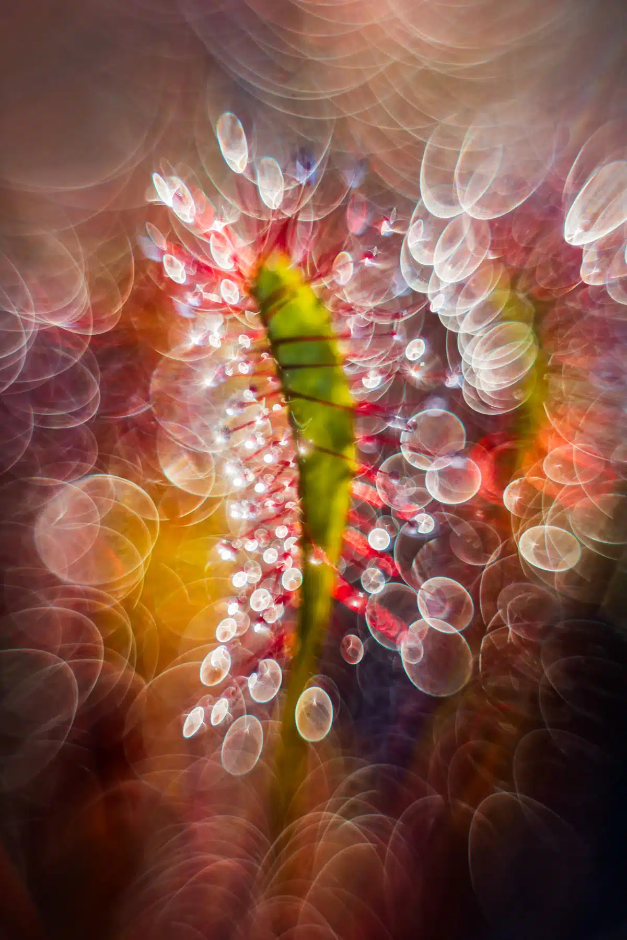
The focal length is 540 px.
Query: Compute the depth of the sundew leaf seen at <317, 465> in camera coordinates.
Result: 0.019 m.
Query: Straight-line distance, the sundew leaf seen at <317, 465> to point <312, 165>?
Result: 0.011 m.
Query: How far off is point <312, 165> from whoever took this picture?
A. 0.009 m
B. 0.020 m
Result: B
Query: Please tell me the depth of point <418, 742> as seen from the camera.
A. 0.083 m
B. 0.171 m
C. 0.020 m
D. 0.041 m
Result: C
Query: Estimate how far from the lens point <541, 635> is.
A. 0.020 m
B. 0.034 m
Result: A
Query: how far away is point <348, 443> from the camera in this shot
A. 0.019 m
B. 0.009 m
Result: A
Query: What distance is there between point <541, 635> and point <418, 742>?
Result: 0.006 m.
